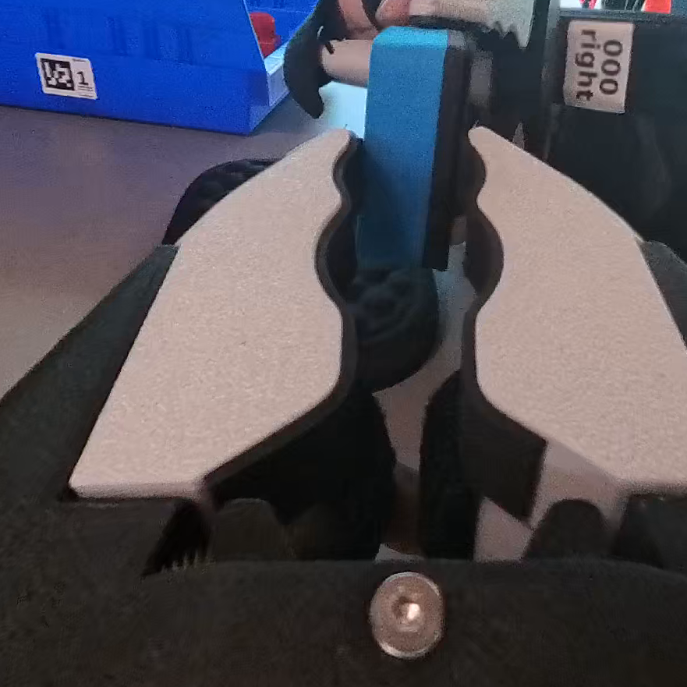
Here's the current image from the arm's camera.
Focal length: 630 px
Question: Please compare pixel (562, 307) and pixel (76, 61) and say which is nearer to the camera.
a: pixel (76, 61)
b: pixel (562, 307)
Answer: b: pixel (562, 307)

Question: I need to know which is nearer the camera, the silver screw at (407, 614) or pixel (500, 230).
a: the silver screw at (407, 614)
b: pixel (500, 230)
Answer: a: the silver screw at (407, 614)

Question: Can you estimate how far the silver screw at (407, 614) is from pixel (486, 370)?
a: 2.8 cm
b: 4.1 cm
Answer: a: 2.8 cm

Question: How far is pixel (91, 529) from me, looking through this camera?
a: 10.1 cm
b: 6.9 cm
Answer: b: 6.9 cm

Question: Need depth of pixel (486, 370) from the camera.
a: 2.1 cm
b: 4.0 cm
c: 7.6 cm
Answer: c: 7.6 cm

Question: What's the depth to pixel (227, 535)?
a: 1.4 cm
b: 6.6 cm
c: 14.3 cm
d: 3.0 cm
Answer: b: 6.6 cm

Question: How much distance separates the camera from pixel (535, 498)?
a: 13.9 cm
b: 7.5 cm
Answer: b: 7.5 cm

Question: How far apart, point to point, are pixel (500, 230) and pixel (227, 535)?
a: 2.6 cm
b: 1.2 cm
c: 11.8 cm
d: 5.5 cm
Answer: d: 5.5 cm

